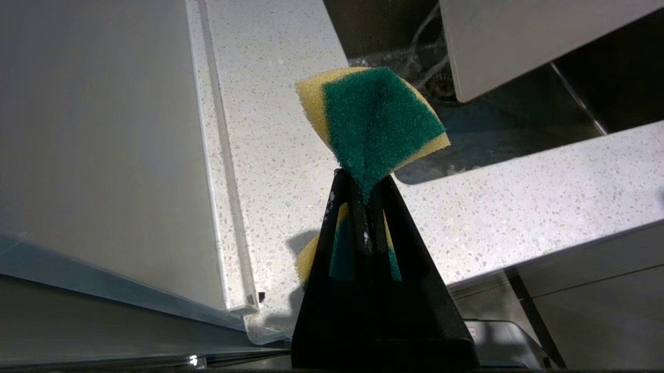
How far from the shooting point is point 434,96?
653 mm

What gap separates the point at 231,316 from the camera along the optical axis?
0.271 meters

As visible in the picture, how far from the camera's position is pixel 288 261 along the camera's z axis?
29.9 centimetres

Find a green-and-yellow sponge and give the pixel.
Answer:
(373,119)

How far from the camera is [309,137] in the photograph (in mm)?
357
